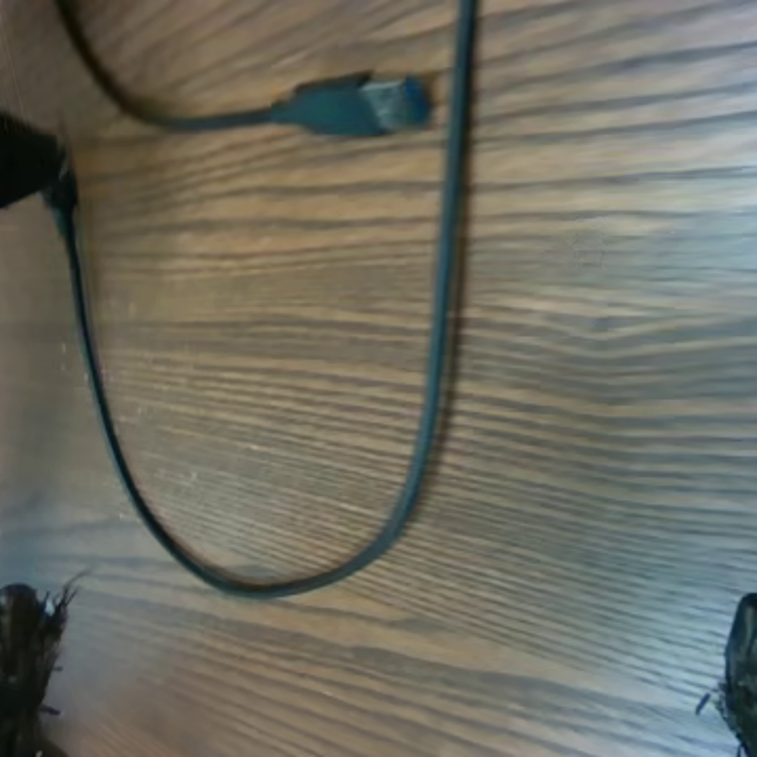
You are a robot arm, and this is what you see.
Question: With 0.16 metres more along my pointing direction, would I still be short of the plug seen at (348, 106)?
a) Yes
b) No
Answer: b

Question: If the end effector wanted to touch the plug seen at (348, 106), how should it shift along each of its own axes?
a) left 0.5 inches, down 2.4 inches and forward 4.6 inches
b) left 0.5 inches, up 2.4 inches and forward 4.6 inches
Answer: b

